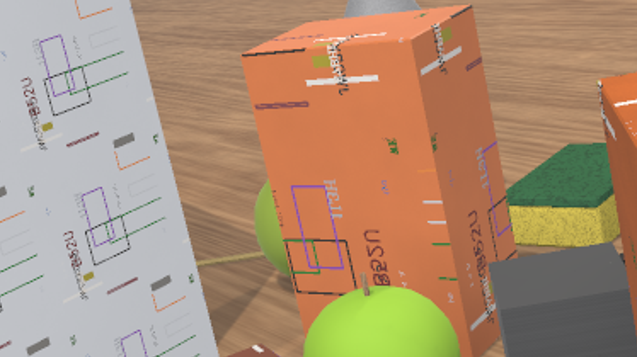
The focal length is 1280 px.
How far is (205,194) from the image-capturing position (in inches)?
39.09

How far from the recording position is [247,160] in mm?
1064

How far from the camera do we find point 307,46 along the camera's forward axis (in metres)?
0.61

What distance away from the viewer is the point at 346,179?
62.0cm

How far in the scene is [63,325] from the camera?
15.61 inches

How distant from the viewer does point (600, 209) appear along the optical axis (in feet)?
2.35
